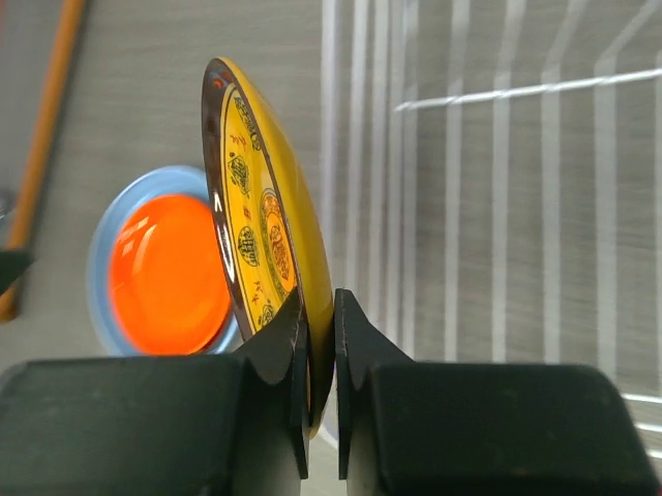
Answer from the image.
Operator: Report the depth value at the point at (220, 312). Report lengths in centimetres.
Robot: From where the picture was taken, the point at (220, 312) is about 35.2 cm away.
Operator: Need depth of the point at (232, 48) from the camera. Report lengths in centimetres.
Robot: The depth of the point at (232, 48) is 39.8 cm.
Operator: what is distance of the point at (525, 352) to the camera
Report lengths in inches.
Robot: The estimated depth of the point at (525, 352) from the camera is 10.9 in.
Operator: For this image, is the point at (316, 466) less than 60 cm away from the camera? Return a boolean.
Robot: True
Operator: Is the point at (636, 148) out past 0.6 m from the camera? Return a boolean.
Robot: False
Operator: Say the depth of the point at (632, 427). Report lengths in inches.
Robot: The camera sees the point at (632, 427) at a depth of 1.2 in.
